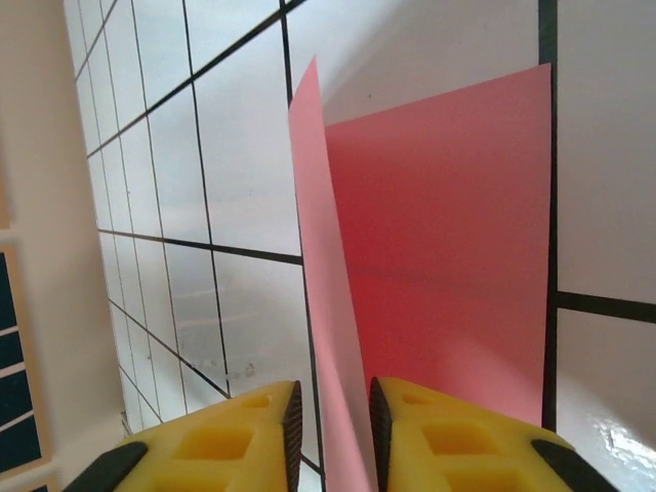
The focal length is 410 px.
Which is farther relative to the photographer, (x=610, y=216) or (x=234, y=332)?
(x=234, y=332)

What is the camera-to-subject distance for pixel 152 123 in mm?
308

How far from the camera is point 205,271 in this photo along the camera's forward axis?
0.265 m

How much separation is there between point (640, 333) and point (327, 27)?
12.8 centimetres

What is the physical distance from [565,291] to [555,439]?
1.57 inches

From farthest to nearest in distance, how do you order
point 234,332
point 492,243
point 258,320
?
point 234,332, point 258,320, point 492,243

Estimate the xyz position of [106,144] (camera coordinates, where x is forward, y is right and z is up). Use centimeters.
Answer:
(44.5, -24.6, 11.8)

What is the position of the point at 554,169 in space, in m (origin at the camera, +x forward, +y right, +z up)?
(0.090, 0.050, 0.018)

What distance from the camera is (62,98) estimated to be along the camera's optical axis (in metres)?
0.560

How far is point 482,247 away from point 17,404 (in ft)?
2.263

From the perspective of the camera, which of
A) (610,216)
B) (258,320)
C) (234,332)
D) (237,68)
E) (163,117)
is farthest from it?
(163,117)

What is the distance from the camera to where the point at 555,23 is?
8.5cm

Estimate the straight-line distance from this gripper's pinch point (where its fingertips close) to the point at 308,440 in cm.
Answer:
11.5

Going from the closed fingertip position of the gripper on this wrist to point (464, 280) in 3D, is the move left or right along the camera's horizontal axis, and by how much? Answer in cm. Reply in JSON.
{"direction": "right", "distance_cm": 3.6}

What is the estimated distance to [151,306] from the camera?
1.285ft

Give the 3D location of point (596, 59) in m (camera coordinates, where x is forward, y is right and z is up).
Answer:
(0.080, 0.054, 0.038)

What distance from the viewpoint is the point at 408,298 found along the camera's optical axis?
0.129 m

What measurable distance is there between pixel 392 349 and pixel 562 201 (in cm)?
7.3

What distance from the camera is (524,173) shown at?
9.5 cm

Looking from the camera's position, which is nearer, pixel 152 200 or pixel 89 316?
pixel 152 200

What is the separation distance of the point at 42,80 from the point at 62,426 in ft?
1.625

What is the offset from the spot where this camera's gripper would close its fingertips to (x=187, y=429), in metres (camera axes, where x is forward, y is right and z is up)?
(-0.025, -0.026, 0.004)

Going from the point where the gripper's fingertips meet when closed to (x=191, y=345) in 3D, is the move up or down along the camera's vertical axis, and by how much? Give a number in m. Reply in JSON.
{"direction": "down", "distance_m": 0.039}

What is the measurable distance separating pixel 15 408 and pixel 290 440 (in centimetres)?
66.8

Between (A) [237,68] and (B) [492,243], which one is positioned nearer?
(B) [492,243]

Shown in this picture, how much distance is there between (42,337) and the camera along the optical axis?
569 mm

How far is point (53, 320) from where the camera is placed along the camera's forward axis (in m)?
0.574
